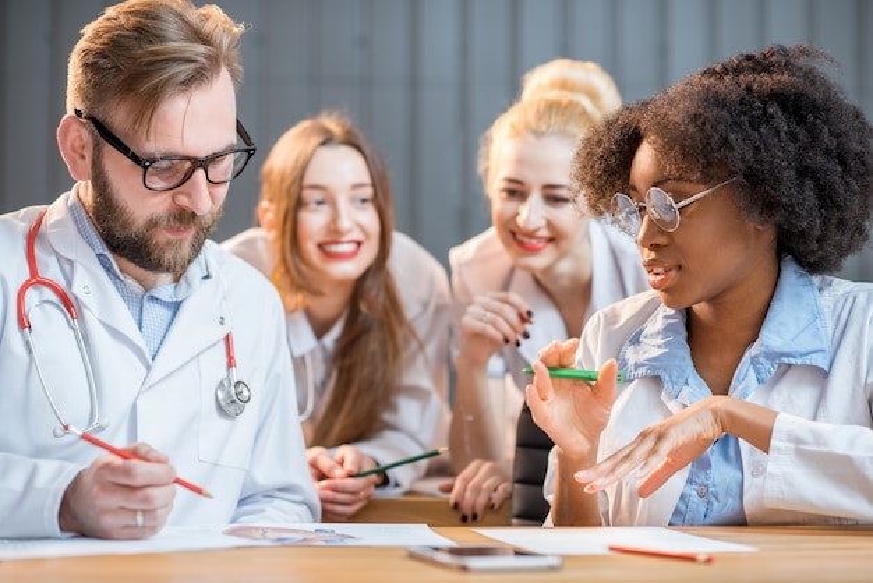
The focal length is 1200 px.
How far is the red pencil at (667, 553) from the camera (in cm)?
160.9
